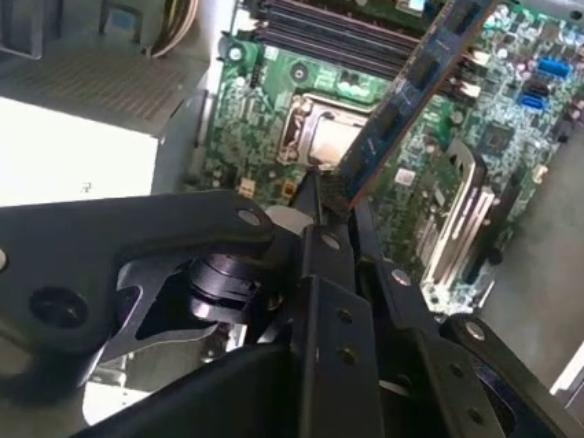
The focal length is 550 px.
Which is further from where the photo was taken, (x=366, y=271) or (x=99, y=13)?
(x=99, y=13)

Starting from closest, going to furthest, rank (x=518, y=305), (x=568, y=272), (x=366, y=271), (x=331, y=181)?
(x=366, y=271) < (x=331, y=181) < (x=568, y=272) < (x=518, y=305)

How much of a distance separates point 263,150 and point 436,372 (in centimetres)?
31.8

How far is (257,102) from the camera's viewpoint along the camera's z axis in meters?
0.375

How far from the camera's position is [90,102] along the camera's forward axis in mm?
254

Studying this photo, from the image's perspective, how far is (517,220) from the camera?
413 millimetres

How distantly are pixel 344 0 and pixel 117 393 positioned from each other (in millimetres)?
263

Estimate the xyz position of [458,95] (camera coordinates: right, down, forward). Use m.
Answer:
(0.110, -0.082, 0.357)

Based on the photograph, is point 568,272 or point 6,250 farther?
point 568,272

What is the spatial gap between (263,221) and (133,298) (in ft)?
0.111

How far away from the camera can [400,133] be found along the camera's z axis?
146mm

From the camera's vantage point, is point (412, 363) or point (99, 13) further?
point (99, 13)

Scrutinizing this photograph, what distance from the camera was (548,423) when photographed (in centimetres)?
9.1

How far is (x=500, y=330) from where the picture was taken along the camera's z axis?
1.344ft

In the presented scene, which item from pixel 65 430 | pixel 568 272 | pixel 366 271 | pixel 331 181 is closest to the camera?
pixel 65 430

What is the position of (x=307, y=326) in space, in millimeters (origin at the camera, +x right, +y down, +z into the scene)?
(2, 17, 85)

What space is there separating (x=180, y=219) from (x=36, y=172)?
0.175 meters

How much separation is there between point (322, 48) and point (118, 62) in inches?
4.92

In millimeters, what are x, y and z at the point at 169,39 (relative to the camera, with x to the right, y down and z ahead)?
(-76, -112, 345)

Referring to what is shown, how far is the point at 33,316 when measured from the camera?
0.067 metres

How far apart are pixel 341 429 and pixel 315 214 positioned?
0.277 feet

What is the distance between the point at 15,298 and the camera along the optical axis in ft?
0.222

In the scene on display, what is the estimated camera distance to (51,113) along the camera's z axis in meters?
0.234
